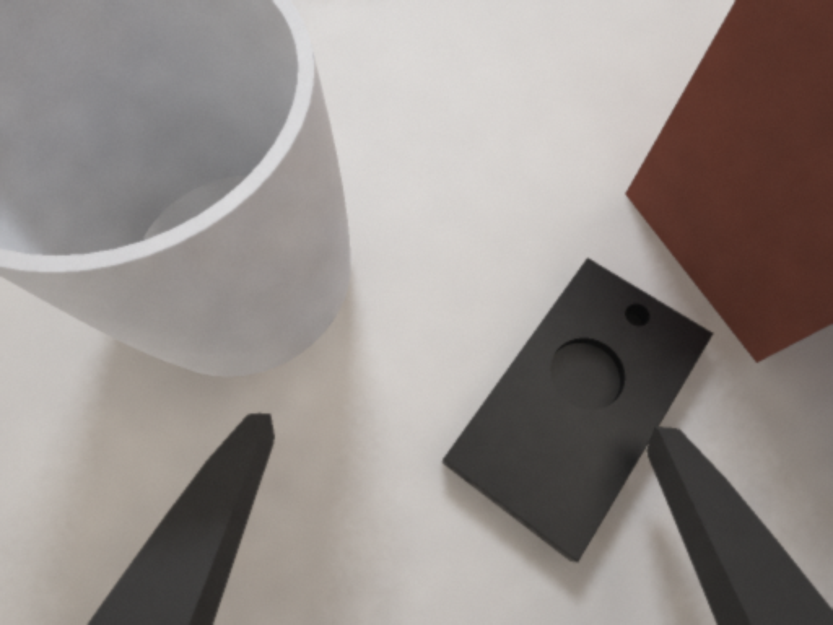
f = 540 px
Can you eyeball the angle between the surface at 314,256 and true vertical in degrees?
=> 2 degrees
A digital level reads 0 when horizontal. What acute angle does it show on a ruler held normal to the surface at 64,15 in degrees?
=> 0 degrees
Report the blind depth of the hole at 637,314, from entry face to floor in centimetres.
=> 0.7 cm
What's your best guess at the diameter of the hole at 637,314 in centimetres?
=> 0.8 cm
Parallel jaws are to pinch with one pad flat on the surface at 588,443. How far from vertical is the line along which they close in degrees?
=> 0 degrees
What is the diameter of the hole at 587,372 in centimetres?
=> 2.3 cm
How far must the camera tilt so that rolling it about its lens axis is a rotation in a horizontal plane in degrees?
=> 22 degrees
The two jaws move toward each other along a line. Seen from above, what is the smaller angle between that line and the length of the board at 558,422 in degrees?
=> 55 degrees
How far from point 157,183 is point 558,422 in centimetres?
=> 15.8 cm
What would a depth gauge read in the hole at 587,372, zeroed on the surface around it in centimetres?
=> 0.5 cm
